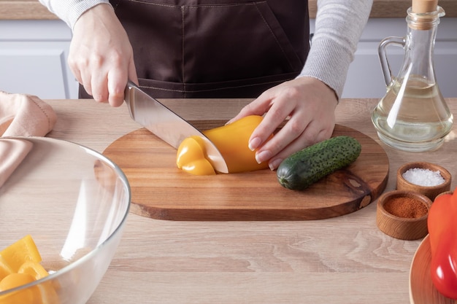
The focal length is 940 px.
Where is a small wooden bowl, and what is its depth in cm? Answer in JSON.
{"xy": [423, 189], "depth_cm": 121.7}
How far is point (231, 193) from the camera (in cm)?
125.2
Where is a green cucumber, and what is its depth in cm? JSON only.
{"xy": [317, 162], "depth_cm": 125.8}
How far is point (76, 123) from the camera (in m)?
1.47
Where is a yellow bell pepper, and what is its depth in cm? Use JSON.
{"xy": [226, 146], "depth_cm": 132.2}
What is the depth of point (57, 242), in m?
1.15
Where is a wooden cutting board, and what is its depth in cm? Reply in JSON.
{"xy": [242, 186], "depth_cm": 127.0}
